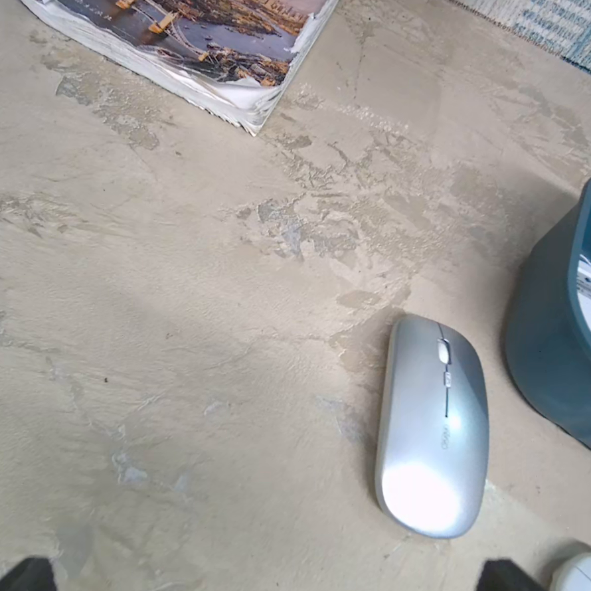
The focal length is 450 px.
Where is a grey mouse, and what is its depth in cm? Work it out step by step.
Location: (431, 445)
Endpoints: (423, 534), (446, 327)
Apparent size = sqrt((446 - 423)**2 + (534 - 327)**2) = 208 px
Physical size ~ 10.3 cm
Depth = focal length * physical size / apparent size = 450 * 10.3 / 208 = 22.3 cm
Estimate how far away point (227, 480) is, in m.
0.203
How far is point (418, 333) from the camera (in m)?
0.243
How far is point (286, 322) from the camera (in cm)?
24.4
